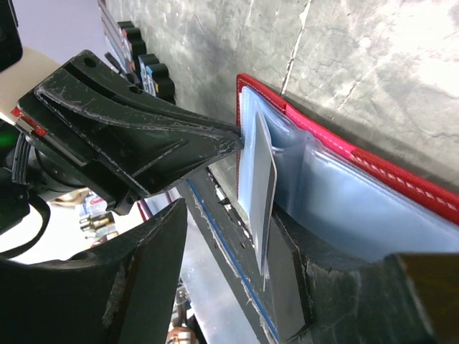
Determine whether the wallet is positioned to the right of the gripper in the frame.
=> Yep.
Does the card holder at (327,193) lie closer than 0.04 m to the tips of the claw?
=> Nope.
